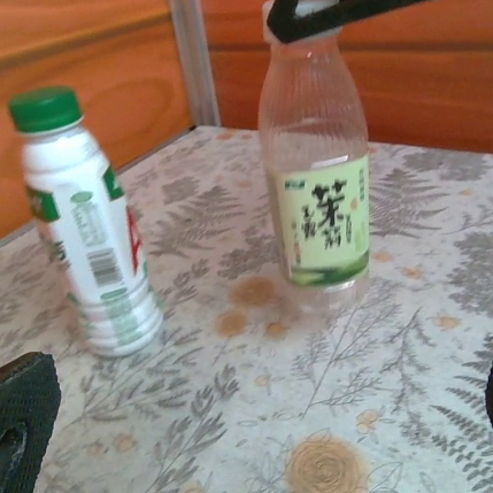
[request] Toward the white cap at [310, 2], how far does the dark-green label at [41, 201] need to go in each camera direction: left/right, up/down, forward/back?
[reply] right 163 mm, up 96 mm, back 60 mm
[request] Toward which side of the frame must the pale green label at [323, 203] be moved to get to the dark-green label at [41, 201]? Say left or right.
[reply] left
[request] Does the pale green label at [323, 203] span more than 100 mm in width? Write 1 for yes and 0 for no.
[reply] 0
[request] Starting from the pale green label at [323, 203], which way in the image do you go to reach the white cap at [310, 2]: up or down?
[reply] up
